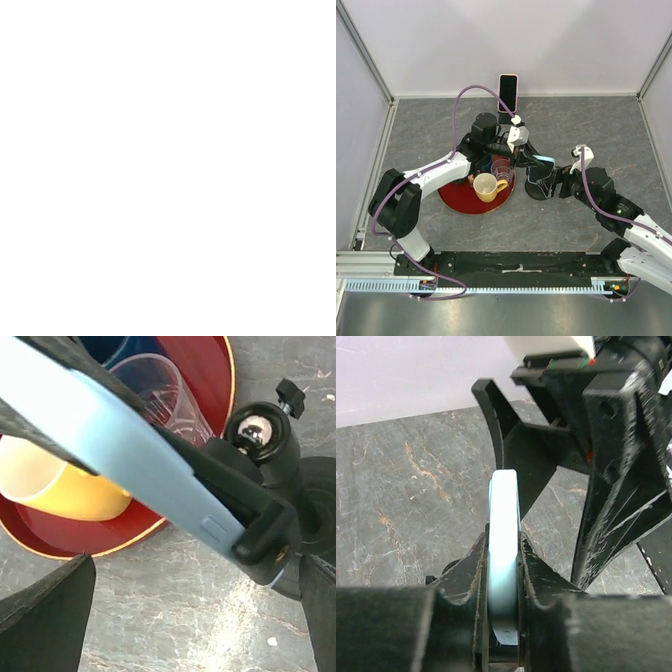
> Is the pale blue phone located at (96, 425) more in the foreground than the surface at (113, 667)?
yes
> Which has the larger distance to the camera, the surface at (118, 656) or the surface at (240, 515)?
Looks like the surface at (118, 656).
> how far away is the surface at (220, 343) from the camera in this shot
Estimated at 15.0 inches.
